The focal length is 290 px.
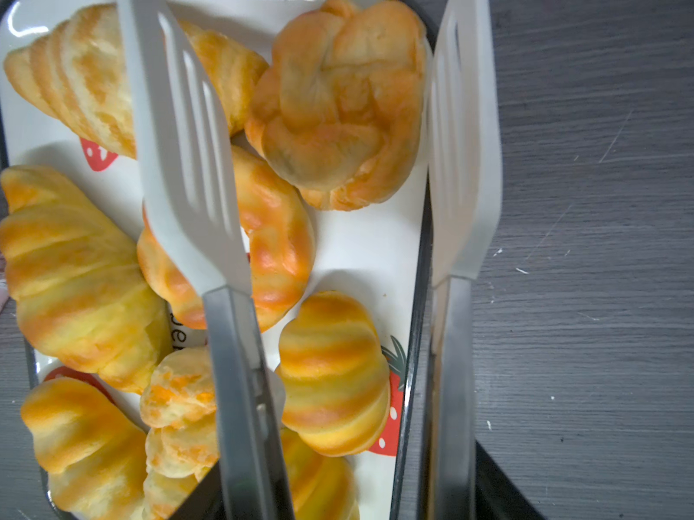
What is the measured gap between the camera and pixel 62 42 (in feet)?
0.46

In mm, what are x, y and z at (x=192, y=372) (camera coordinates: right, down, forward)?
(-86, 59, 165)

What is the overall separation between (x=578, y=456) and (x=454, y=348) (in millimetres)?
203

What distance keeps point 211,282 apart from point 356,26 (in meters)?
0.12

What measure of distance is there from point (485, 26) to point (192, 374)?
18.9 cm

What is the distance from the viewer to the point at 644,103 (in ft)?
0.50

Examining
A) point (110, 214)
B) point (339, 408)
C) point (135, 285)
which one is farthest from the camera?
point (110, 214)

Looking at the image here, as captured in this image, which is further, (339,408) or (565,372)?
(565,372)

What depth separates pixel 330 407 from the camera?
0.15 meters

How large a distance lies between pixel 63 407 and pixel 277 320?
0.510 ft

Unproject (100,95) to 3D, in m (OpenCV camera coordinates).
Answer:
(-0.114, -0.072, 0.140)

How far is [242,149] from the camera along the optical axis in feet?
0.55

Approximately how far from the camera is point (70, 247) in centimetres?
16.7

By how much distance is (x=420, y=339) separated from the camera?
0.17m

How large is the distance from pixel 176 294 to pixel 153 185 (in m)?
0.13

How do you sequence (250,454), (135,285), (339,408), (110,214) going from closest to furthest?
(250,454), (339,408), (135,285), (110,214)

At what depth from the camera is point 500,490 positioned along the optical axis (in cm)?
6.1

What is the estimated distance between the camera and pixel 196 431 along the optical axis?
0.557 ft

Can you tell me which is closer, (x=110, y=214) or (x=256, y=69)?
(x=256, y=69)

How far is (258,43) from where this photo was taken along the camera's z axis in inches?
6.60

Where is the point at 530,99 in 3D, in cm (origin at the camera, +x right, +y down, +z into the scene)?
(10.1, -8.2, 15.9)

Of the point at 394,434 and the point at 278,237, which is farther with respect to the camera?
the point at 394,434

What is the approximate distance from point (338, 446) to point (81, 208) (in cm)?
20.2
